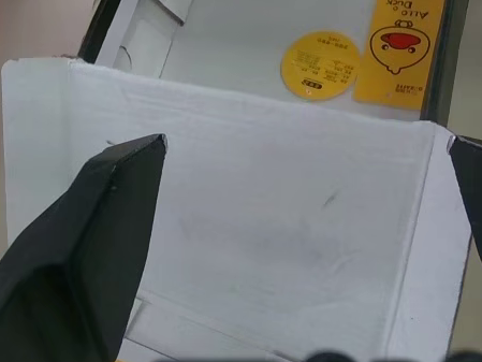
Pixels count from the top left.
**Ignore everything else; how wide is the round yellow tag at column 322, row 64? In millimetres, please.**
It measures about 45 mm.

**How far off is the yellow duck label at column 399, row 46 from the round yellow tag at column 322, row 64? In millimetres, please.**
Around 44 mm, point to point.

**Find the depth of the yellow duck label at column 399, row 46. In millimetres, please.**
234 mm, roughly.

